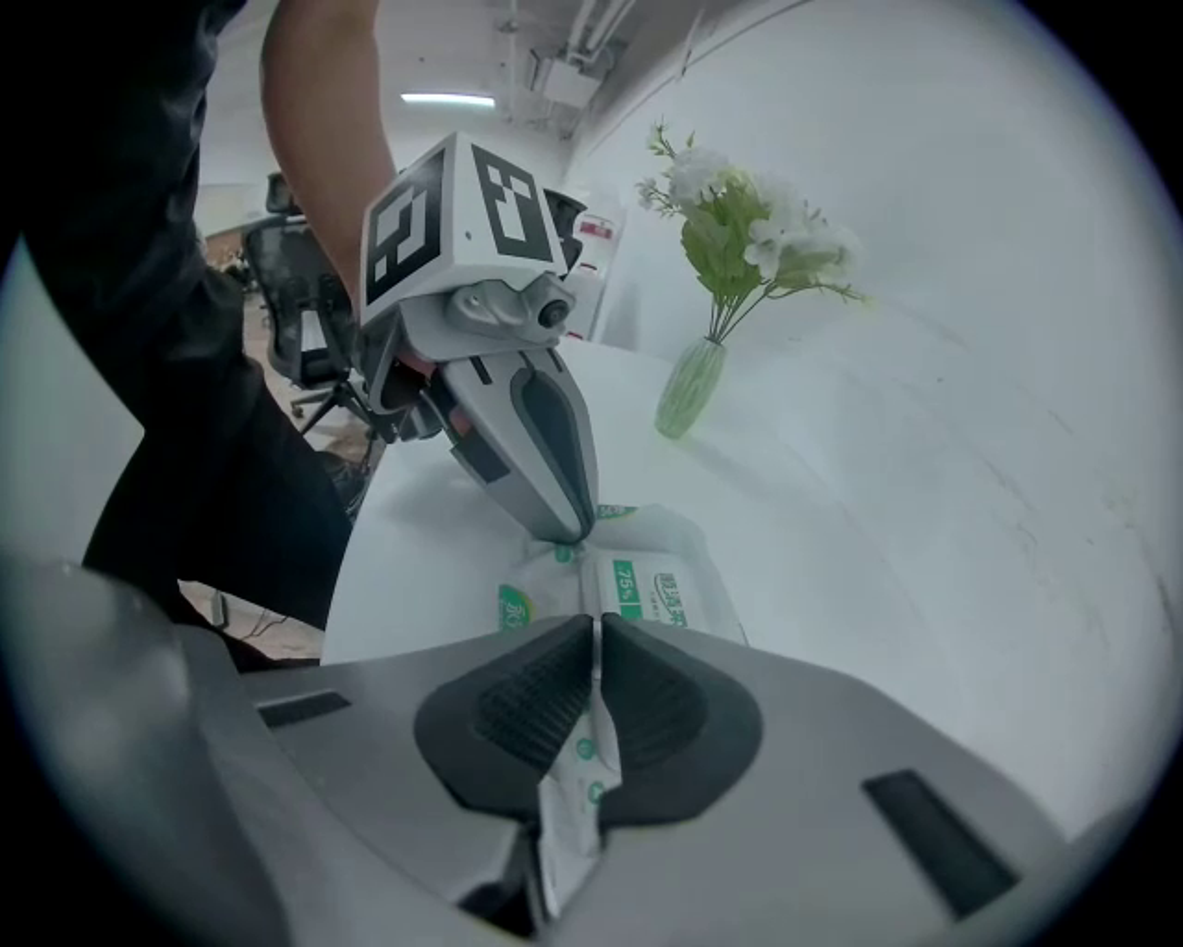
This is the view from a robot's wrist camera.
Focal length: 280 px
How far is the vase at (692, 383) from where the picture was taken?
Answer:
That's 32cm.
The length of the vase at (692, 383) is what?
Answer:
13cm end to end.
